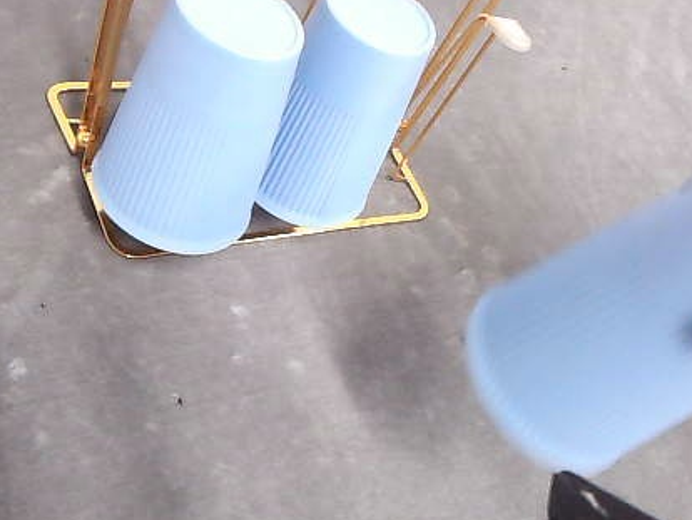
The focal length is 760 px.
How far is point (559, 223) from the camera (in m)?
0.57
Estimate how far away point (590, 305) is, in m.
0.26
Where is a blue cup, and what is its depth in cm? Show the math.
Pixel: (181, 161)
Endpoints: (132, 80), (272, 145)
Apparent size = sqrt((272 - 132)**2 + (145 - 80)**2) = 154 px
True size ~ 6.7 cm
Depth = focal length * true size / apparent size = 760 * 6.7 / 154 = 33.1 cm
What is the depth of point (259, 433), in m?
0.38
